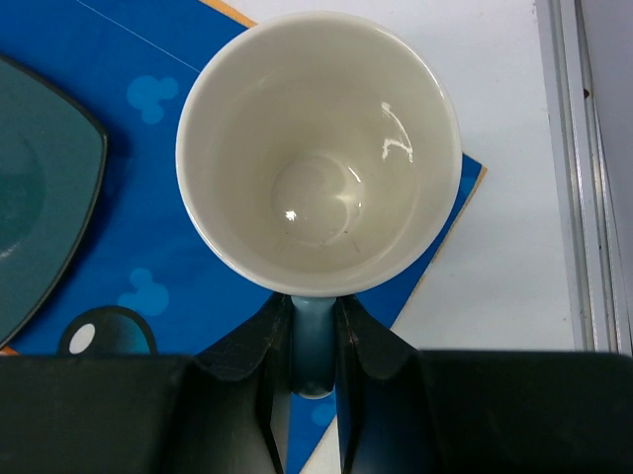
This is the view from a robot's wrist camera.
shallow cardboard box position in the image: not found
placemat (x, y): (x=139, y=247)
